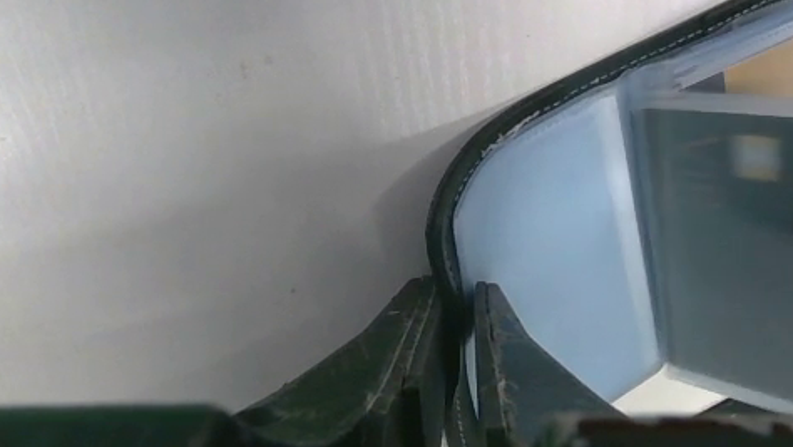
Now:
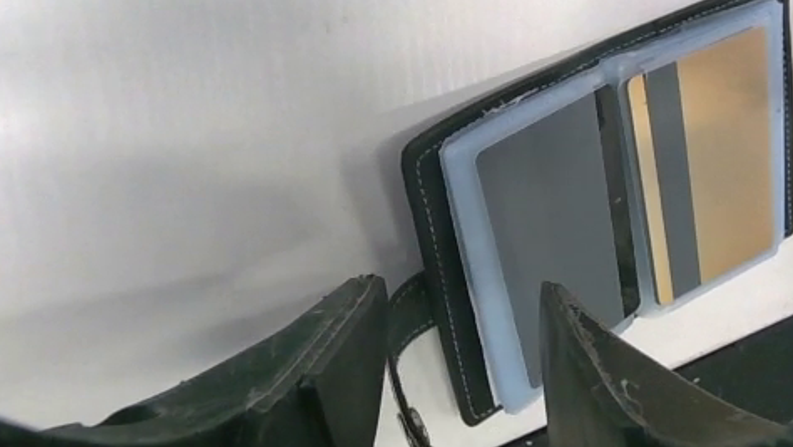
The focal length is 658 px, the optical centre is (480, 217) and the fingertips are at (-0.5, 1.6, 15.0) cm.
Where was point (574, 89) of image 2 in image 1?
[585, 111]
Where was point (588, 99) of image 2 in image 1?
[607, 126]
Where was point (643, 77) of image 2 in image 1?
[678, 95]
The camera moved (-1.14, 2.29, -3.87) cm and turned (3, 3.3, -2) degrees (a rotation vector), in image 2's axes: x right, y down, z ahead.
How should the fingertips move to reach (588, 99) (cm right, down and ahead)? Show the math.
Same point in image 1: (607, 126)
Lens distortion: small
Corrected for the turn = (607, 126) rotated by (-3, -3.3, 2) degrees = (570, 165)
Parallax in y = 165 − 99 = 66 px
Pixels from centre = 165 − 217 = -52 px
Depth = (focal length × move down − pixels from centre × move ahead) / parallax = (658 × 2.29 − (-52) × (-3.87)) / 66 = (1506.82 − 201.24) / 66 = 1305.58 / 66 = 19.8 cm
Right of the camera = (x − centre x) × depth / focal length = (588 − 480) × 19.8 / 658 = 3.2 cm
Down from the camera = (y − centre y) × depth / focal length = (99 − 217) × 19.8 / 658 = -3.6 cm
Offset = (right, down, depth) − fingertips = (3.2, -3.6, 19.8) − (-0.5, 1.6, 15.0) = (3.7, -5.2, 4.8) cm
Between the fingers? no
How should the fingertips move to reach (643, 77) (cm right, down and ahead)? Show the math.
Same point in image 1: (678, 95)
Lens distortion: small
Corrected for the turn = (678, 95) rotated by (-3, -3.3, 2) degrees = (639, 138)
Parallax in y = 138 − 77 = 61 px
Pixels from centre = 138 − 217 = -79 px
Depth = (focal length × move down − pixels from centre × move ahead) / parallax = (658 × 2.29 − (-79) × (-3.87)) / 61 = (1506.82 − 305.73) / 61 = 1201.09 / 61 = 19.7 cm
Right of the camera = (x − centre x) × depth / focal length = (643 − 480) × 19.7 / 658 = 4.9 cm
Down from the camera = (y − centre y) × depth / focal length = (77 − 217) × 19.7 / 658 = -4.2 cm
Offset = (right, down, depth) − fingertips = (4.9, -4.2, 19.7) − (-0.5, 1.6, 15.0) = (5.4, -5.8, 4.7) cm
Between the fingers? no
